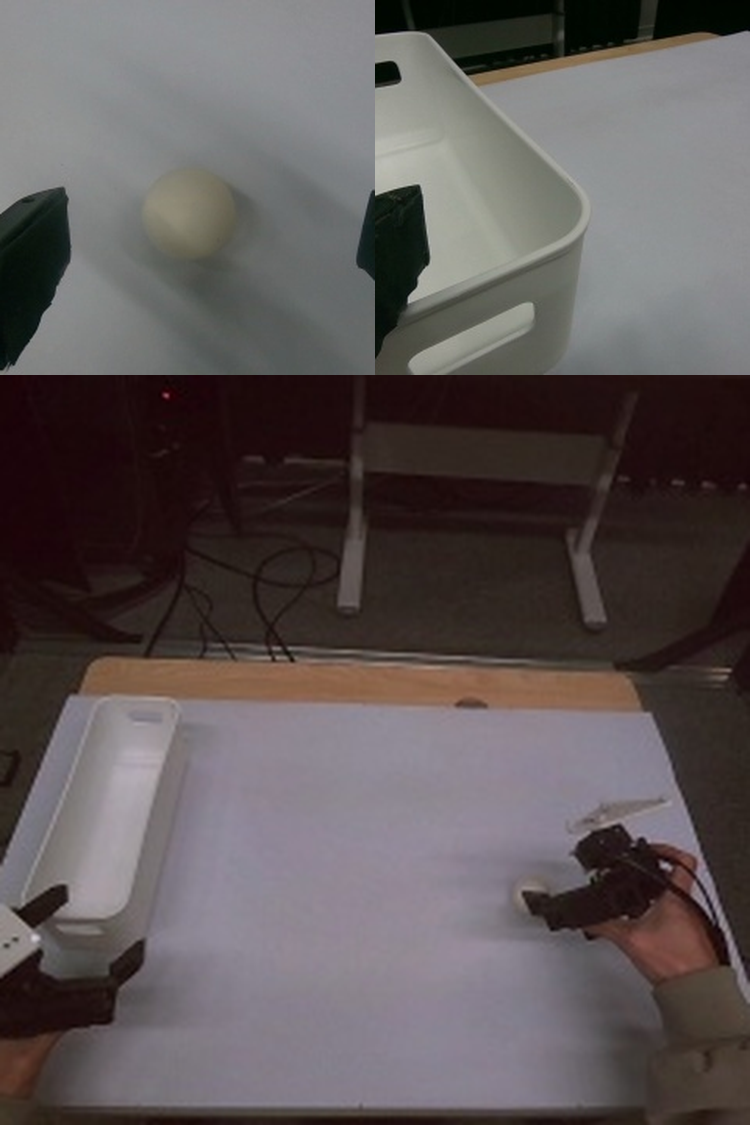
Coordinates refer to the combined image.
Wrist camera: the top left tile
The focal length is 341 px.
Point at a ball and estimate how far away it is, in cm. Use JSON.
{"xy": [189, 213], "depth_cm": 13.5}
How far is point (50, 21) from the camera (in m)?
0.21
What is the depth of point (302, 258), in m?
0.17
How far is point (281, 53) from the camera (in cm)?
20.1
